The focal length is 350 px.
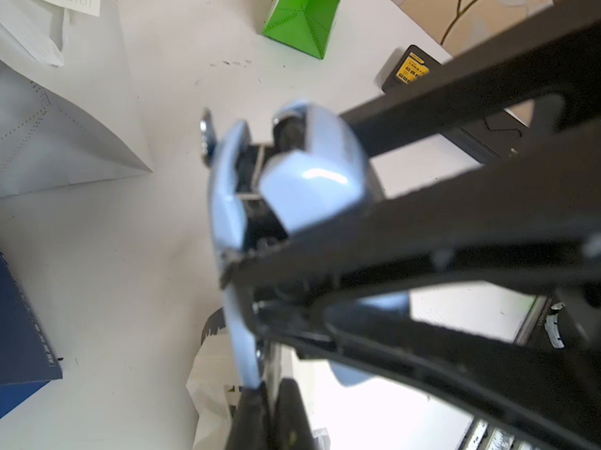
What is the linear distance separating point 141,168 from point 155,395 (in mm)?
213

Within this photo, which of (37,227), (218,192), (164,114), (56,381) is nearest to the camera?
(218,192)

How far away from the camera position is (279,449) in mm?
74

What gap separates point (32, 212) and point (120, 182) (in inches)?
3.39

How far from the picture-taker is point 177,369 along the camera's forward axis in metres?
0.334

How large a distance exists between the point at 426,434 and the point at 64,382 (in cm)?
35.1

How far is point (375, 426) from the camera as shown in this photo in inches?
14.76

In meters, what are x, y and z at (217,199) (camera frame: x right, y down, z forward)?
(-0.021, -0.006, 0.086)

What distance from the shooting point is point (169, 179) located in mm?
384

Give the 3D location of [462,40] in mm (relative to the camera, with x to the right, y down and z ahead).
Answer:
(287, -312, 638)

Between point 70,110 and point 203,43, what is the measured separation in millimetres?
254

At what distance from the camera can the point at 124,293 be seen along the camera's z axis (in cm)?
33.9

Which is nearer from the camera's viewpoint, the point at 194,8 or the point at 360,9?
the point at 194,8

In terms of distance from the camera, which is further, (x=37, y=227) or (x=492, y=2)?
(x=492, y=2)

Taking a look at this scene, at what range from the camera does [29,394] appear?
293mm

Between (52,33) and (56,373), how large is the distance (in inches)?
10.18

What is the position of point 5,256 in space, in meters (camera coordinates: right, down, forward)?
(-0.281, 0.028, 0.316)

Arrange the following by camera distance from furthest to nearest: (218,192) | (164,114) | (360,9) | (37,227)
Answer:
(360,9) → (164,114) → (37,227) → (218,192)

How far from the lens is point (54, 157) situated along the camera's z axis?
0.320m

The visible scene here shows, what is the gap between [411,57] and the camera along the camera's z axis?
52.1cm

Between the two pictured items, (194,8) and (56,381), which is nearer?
(56,381)

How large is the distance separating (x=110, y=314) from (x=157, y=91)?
24.9 cm

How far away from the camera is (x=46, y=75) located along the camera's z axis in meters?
0.224
